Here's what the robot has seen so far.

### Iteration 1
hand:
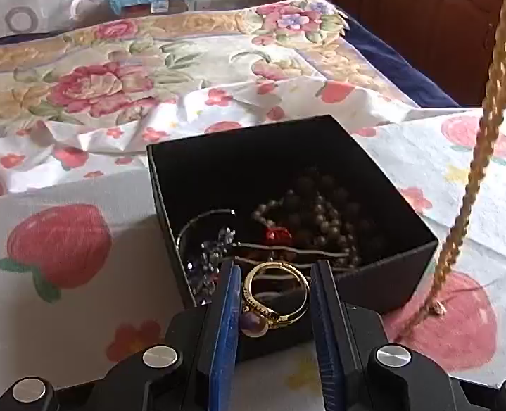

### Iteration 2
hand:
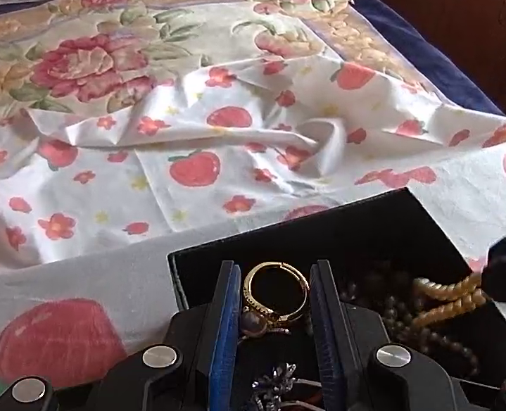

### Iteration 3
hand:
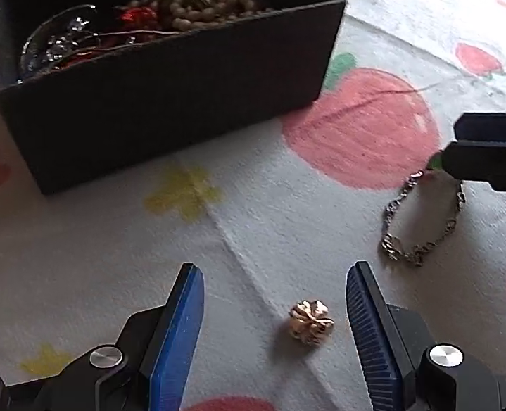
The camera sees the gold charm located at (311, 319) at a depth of 13.8 centimetres.
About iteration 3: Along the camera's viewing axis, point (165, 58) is 12.8 centimetres out.
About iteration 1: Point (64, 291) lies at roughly 24.6 centimetres from the camera.
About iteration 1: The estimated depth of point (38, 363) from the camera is 20.8 centimetres.
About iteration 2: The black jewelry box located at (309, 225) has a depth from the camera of 20.1 centimetres.
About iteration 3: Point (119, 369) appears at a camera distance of 7.6 centimetres.
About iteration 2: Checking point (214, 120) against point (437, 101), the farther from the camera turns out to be point (214, 120).
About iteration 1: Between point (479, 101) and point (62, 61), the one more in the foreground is point (62, 61).
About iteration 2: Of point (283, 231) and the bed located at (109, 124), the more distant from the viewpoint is the bed located at (109, 124).
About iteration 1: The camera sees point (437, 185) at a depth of 32.9 centimetres.
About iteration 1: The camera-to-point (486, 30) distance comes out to 130.1 centimetres.
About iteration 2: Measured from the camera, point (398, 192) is 21.4 centimetres away.
